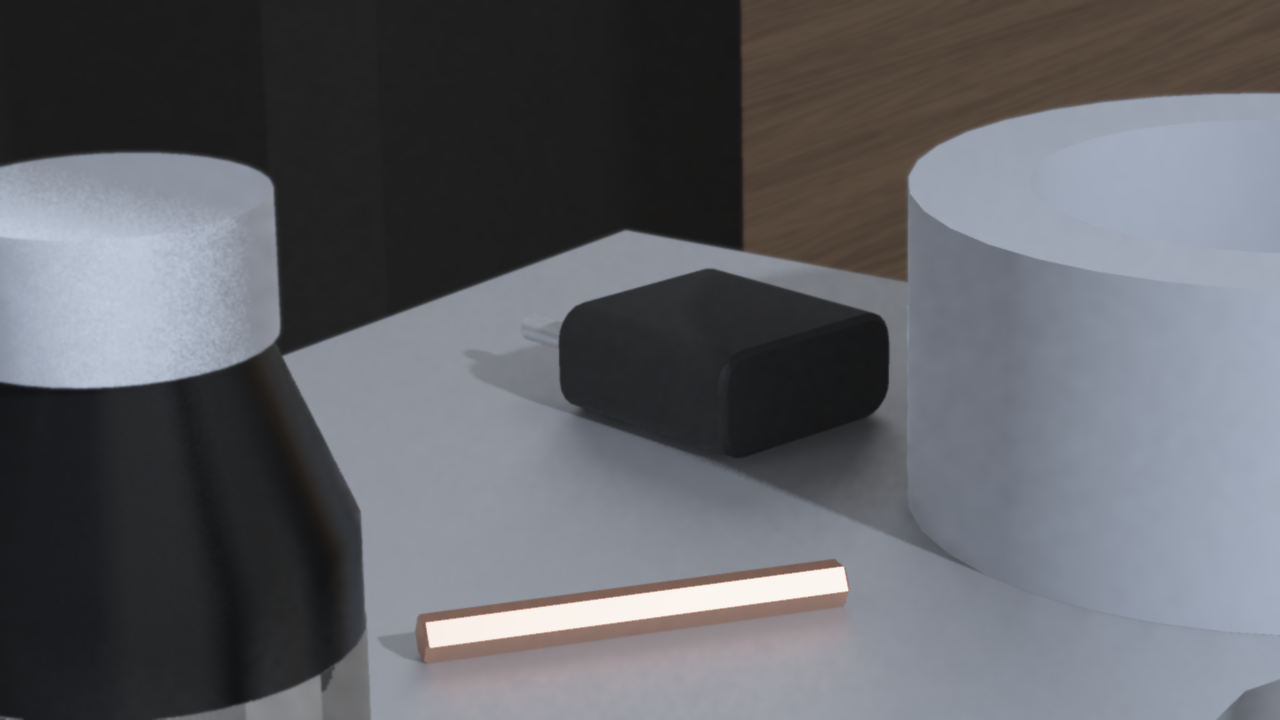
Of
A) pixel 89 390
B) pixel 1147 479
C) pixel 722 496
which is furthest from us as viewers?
pixel 722 496

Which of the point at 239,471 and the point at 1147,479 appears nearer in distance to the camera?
the point at 239,471

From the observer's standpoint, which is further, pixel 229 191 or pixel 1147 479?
pixel 1147 479

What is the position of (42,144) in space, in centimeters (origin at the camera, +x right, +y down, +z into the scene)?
(-42.2, -15.2, 257.5)

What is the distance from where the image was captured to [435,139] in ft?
5.841

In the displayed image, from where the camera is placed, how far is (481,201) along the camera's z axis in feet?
5.962

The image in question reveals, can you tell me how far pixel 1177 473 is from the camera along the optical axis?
48.4 centimetres

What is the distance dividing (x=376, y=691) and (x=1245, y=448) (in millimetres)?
119

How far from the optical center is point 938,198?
52.0 cm

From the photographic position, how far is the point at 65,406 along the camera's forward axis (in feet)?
1.020

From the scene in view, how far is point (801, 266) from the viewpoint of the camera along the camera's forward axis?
2.169 ft

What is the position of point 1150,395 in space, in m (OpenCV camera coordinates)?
(0.068, 0.005, 0.483)

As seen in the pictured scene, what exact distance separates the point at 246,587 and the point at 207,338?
22 millimetres

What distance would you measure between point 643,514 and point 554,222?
1335mm

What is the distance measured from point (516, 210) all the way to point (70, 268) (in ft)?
5.039

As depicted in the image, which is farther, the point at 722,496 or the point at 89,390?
the point at 722,496

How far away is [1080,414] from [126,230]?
20.9 centimetres

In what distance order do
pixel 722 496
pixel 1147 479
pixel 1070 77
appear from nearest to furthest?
pixel 1147 479 → pixel 722 496 → pixel 1070 77

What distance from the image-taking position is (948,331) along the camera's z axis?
0.509m

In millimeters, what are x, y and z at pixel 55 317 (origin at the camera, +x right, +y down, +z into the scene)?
(-49, -4, 308)

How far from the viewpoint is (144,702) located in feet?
1.024

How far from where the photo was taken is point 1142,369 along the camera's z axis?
48.3 centimetres
